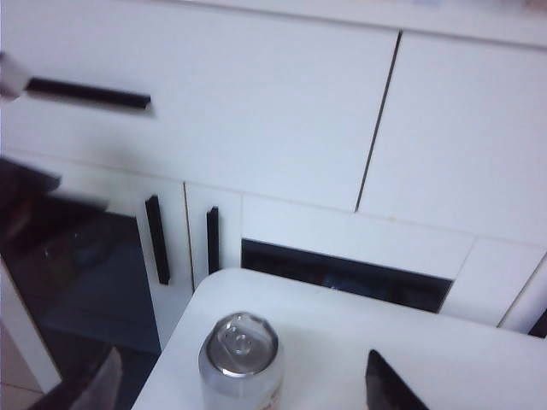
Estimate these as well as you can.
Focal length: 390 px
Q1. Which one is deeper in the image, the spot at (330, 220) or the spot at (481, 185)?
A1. spot at (330, 220)

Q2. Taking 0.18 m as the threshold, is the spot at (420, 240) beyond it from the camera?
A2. yes

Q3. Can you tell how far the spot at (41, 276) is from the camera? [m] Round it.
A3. 0.64

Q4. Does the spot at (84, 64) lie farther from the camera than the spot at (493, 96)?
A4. yes

